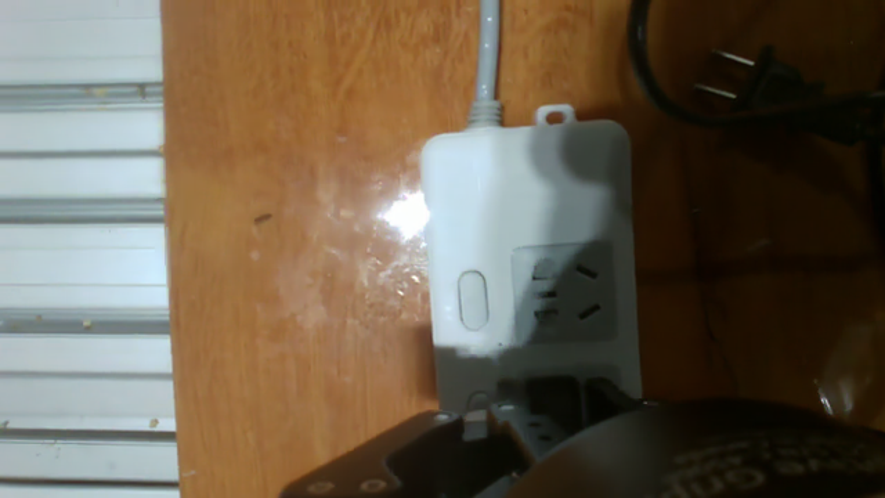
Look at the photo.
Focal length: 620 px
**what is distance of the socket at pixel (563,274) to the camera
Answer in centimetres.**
It's 20.9 cm away.

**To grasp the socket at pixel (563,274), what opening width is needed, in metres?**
Approximately 0.033 m.

